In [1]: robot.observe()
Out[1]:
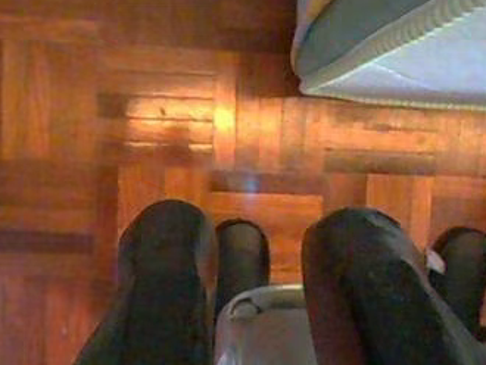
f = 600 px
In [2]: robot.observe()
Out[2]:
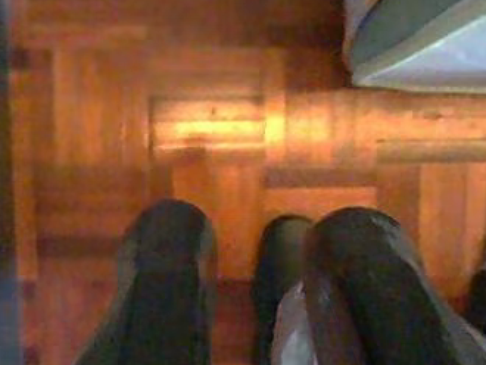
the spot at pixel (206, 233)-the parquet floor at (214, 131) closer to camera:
the spot at pixel (206, 233)
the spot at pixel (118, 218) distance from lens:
66 cm
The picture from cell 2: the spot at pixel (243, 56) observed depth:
66 cm
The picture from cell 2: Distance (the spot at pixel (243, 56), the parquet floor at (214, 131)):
9 cm
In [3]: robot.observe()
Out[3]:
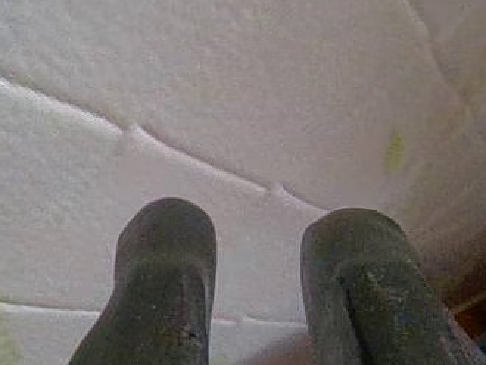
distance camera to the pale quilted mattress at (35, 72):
16 cm
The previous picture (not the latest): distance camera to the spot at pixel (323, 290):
9 cm
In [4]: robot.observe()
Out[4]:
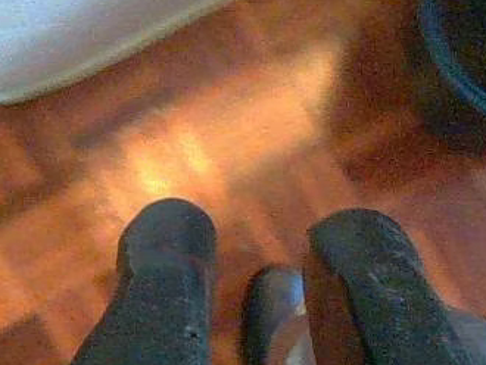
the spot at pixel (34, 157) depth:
63 cm
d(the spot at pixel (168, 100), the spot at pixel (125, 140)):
6 cm
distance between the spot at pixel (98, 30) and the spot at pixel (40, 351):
34 cm
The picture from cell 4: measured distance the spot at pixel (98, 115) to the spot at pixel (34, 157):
8 cm
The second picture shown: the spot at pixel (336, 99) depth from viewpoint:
66 cm
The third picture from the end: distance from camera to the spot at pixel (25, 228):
65 cm
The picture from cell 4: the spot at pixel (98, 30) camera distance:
55 cm
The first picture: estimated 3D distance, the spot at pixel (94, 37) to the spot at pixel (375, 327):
62 cm
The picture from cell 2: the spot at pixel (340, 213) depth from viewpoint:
11 cm
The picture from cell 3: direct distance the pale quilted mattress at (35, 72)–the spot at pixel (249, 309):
27 cm
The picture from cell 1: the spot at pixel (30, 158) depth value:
64 cm
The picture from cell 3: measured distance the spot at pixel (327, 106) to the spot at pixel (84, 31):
12 cm
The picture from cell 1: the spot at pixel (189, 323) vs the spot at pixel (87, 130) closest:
the spot at pixel (189, 323)
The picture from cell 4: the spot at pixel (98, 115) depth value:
63 cm
